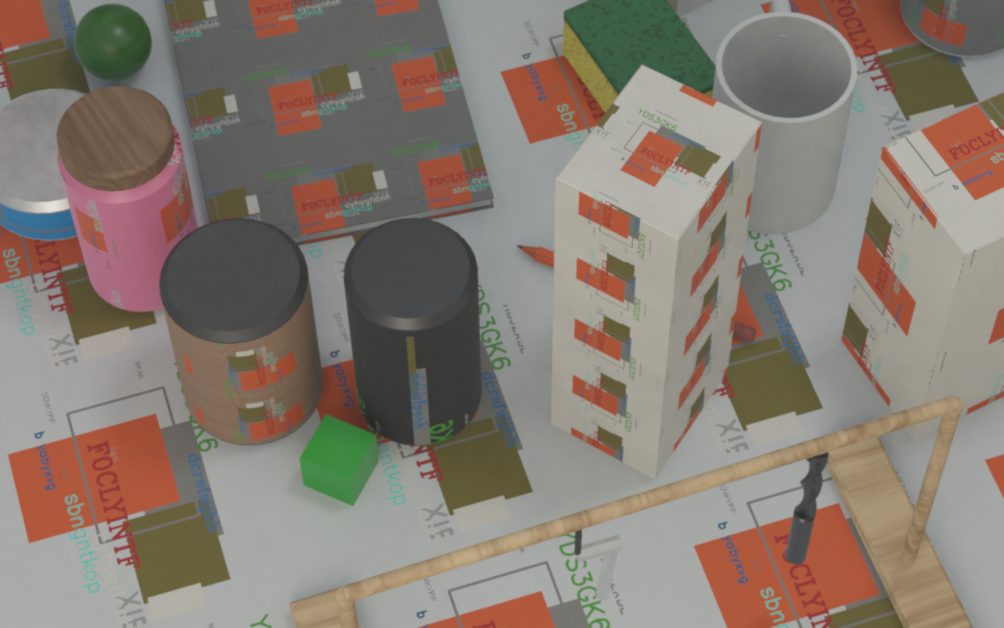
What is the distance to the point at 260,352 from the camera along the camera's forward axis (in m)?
1.171

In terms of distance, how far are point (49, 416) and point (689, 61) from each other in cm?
40.5

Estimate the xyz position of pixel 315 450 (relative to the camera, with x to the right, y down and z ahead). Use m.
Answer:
(-0.095, 0.070, 1.214)

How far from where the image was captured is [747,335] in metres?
1.275

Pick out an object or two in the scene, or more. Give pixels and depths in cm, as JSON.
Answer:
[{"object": "hex key", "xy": [608, 563], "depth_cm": 107.7}, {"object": "block", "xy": [339, 460], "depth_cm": 121.1}]

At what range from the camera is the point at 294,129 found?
4.423 ft

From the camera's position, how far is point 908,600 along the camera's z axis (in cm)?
118.5

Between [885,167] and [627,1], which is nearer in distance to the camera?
[885,167]

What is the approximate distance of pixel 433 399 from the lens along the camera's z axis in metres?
1.206

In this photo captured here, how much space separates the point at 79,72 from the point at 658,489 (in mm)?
513

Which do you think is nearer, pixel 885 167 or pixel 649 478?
pixel 885 167

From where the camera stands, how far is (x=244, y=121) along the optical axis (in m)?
1.352

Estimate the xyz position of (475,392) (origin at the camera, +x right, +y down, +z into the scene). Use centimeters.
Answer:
(-1.4, 4.1, 123.6)

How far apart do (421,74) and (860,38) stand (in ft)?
0.849

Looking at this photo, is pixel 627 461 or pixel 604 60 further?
pixel 604 60

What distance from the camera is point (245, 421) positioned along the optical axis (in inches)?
48.18

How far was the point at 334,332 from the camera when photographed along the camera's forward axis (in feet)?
4.221
